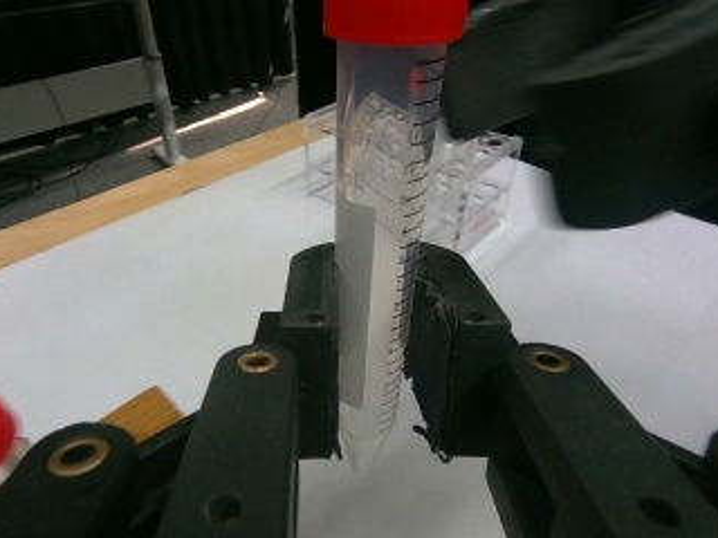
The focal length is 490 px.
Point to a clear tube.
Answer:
(380, 256)

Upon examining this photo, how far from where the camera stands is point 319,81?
1444 mm

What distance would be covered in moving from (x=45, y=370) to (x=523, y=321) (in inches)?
11.74

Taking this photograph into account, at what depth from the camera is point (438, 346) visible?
7.8 centimetres

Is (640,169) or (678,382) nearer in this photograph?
(640,169)

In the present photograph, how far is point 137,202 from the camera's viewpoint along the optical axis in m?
0.467

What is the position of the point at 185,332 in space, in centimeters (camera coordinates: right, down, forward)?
(-11.2, 4.1, 30.6)

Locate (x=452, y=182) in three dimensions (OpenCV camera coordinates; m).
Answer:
(0.065, -0.061, 0.349)

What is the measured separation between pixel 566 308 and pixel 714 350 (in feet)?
0.281

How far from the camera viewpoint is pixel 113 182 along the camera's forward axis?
1715 millimetres

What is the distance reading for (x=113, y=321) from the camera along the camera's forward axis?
0.311 m

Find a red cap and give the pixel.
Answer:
(396, 21)

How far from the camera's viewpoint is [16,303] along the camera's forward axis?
322 mm

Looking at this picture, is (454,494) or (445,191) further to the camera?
(445,191)

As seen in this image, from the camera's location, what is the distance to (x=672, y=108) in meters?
0.064

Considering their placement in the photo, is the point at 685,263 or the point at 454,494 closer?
the point at 454,494

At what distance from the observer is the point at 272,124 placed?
215.4cm

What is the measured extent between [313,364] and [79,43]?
2.177m

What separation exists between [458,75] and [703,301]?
1.068 ft
